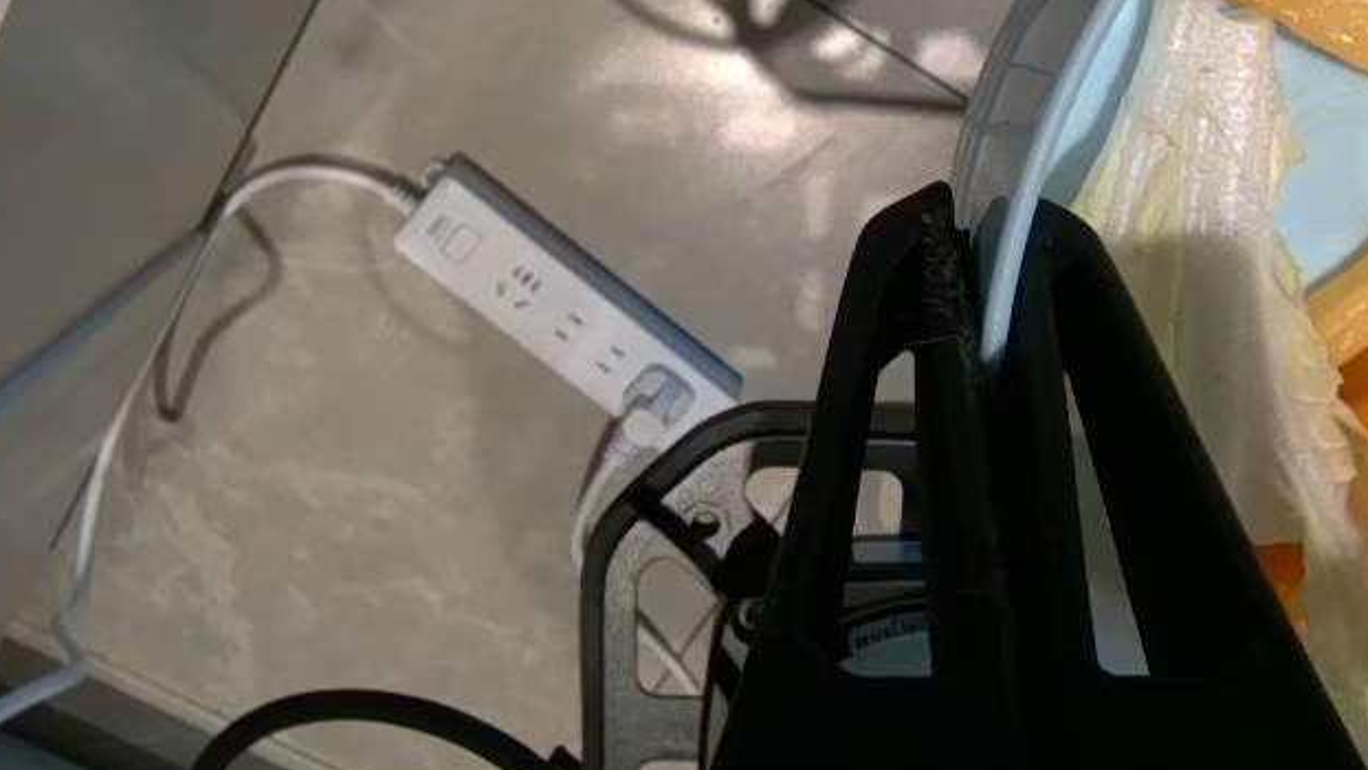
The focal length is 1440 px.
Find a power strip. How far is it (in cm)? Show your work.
Location: (504, 260)
Edges: (531, 353), (600, 265)
Size in pixels = √((600 − 531)² + (353 − 265)²) = 112 px
True size ≈ 6.3 cm
Depth = focal length × true size ÷ size in pixels = 1440 × 6.3 ÷ 112 = 81.0 cm
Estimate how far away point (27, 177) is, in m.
0.436
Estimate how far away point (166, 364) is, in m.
0.844
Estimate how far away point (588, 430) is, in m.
0.860
